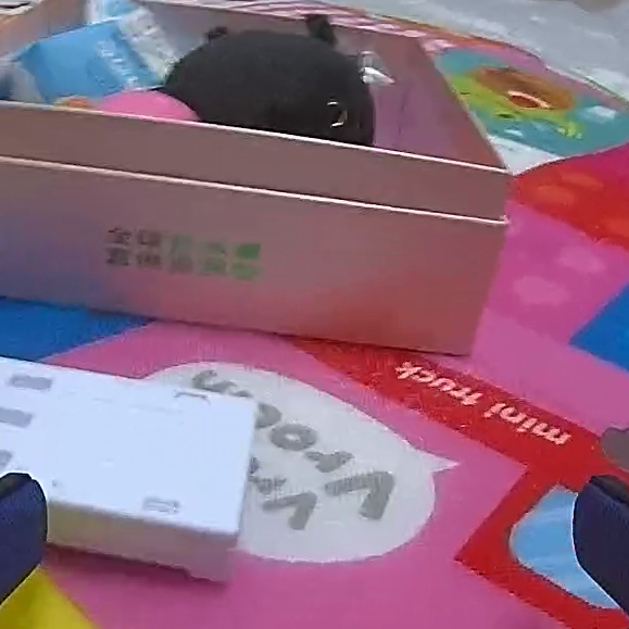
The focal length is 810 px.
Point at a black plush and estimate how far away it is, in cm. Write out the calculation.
Position in the image: (274, 82)
Opposite edges: (181, 58), (365, 83)
Size in the image = √((365 - 181)² + (83 - 58)²) = 186 px
True size ≈ 7.4 cm
Depth = focal length × true size / size in the image = 810 × 7.4 / 186 = 32.2 cm
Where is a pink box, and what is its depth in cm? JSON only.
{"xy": [201, 224], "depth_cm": 24.0}
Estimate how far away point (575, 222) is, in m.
0.38
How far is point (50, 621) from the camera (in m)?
0.14
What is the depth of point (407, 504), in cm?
19.2
